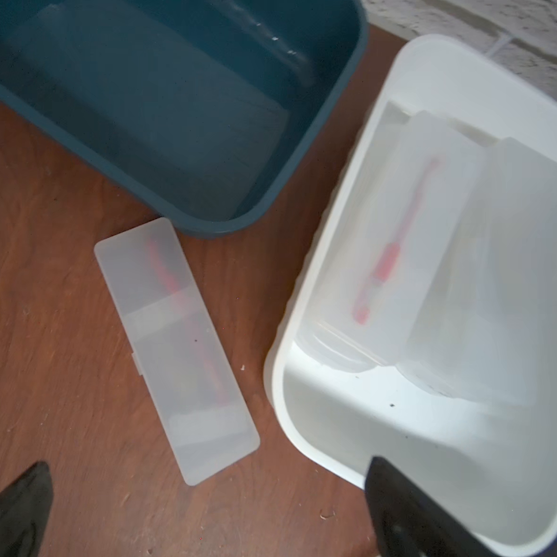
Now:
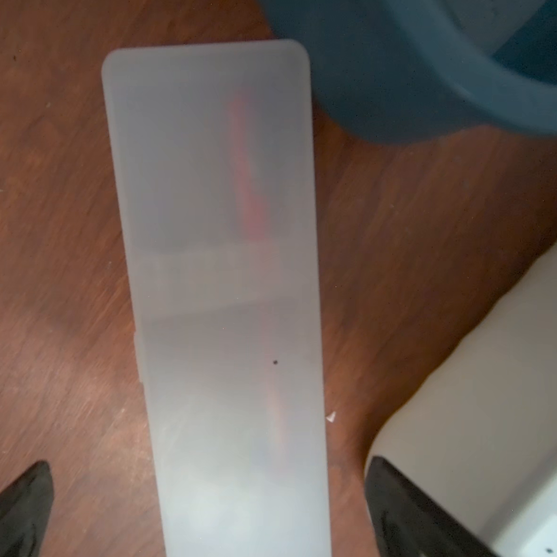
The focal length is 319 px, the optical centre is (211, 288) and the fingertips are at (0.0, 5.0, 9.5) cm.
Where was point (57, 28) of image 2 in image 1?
[68, 238]
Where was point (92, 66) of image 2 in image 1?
[86, 248]
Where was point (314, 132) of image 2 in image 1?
[181, 245]
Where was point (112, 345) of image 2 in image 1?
[122, 365]
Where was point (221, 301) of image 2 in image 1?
[167, 325]
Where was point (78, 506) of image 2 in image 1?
[125, 461]
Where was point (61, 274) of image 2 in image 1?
[91, 339]
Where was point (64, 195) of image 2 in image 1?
[85, 303]
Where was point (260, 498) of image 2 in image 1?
[212, 412]
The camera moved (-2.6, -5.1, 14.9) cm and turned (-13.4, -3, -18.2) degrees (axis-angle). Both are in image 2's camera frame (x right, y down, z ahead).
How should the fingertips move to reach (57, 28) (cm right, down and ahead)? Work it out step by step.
Match in image 1: (68, 238)
Lens distortion: small, but non-square pixels can throw off triangulation
Depth by eye ~ 12.1 cm
Right of the camera ~ -5.9 cm
Down from the camera ~ -9.3 cm
Offset = (right, down, depth) - fingertips = (-5.9, -9.3, 12.1) - (0.0, 5.0, 9.5) = (-5.9, -14.3, 2.6) cm
Would the fingertips close on that exact spot? no
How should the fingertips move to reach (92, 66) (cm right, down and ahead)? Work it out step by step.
Match in image 1: (86, 248)
Lens distortion: small, but non-square pixels can throw off triangulation
Depth by eye ~ 12.4 cm
Right of the camera ~ -4.6 cm
Down from the camera ~ -8.1 cm
Offset = (right, down, depth) - fingertips = (-4.6, -8.1, 12.4) - (0.0, 5.0, 9.5) = (-4.6, -13.1, 2.9) cm
Would the fingertips close on that exact spot? no
